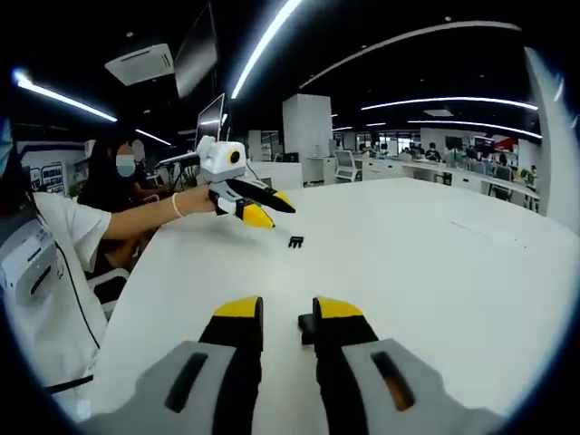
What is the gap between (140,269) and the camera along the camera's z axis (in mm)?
217

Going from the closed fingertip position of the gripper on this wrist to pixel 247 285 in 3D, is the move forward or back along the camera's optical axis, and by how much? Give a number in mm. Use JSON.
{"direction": "forward", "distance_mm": 71}

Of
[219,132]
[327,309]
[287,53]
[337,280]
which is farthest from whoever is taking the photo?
[287,53]

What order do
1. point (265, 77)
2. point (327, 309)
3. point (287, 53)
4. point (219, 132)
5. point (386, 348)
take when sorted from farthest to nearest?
1. point (265, 77)
2. point (287, 53)
3. point (219, 132)
4. point (327, 309)
5. point (386, 348)

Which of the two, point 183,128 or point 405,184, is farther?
point 183,128

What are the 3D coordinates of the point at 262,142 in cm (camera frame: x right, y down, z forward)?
(-82.6, -225.0, 545.9)

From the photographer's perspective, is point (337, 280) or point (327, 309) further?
point (337, 280)

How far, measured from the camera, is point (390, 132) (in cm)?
483.5

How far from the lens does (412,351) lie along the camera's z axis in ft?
0.305

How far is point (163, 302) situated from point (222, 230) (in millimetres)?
207

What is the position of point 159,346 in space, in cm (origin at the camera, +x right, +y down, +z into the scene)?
(-11.6, 11.6, 11.0)

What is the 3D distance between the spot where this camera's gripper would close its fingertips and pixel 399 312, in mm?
92

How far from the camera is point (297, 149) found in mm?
4781

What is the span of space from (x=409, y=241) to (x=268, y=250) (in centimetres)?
21.7

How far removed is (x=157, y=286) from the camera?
0.188 meters

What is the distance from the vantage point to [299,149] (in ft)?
15.477

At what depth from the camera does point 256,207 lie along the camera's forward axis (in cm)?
29.5

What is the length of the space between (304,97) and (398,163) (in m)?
3.336

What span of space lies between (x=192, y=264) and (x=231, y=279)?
79 mm

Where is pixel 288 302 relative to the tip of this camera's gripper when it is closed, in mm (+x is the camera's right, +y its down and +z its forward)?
(-12, 26, 42)

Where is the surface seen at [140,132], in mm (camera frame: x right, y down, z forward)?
(-4345, -2444, 3869)

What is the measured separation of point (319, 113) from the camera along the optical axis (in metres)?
4.619

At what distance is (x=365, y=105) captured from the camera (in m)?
4.649

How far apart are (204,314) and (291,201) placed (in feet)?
1.347

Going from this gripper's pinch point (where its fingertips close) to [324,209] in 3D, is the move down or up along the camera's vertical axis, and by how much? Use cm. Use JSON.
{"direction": "up", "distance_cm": 7.2}

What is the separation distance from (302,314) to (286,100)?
226.95 inches
